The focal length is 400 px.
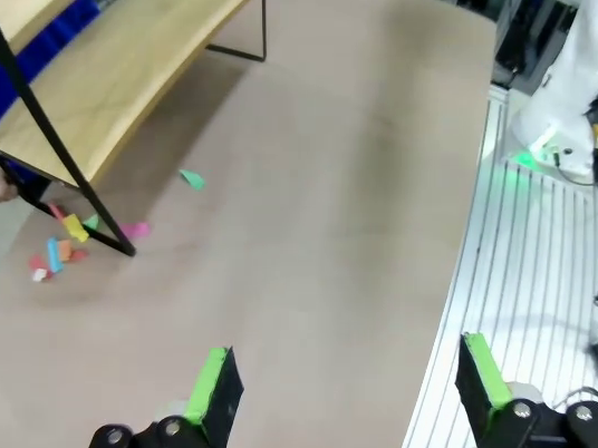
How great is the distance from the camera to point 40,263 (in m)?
0.485

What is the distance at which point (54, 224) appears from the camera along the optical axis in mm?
514

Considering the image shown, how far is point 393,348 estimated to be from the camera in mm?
456

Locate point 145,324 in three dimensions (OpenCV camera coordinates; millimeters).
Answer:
(-187, 121, 457)

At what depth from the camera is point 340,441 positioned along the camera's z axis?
0.404 m

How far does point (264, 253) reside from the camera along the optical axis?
506 mm

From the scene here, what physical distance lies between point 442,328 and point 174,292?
416 millimetres

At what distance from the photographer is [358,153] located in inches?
23.02

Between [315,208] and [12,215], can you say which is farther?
[12,215]

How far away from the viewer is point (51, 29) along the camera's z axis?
550mm

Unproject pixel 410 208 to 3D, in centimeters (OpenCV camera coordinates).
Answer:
(15.3, -2.1, 54.6)

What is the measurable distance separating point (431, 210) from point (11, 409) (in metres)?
0.636

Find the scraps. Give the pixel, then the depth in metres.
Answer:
(66, 244), 0.498 metres

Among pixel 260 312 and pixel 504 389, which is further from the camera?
pixel 260 312

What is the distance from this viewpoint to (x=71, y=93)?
41.5 centimetres

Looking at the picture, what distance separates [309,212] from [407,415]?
286mm

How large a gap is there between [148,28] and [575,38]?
72.7cm

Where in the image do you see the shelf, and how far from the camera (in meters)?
(104, 66), 0.436 meters

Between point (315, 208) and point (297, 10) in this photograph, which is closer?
point (315, 208)
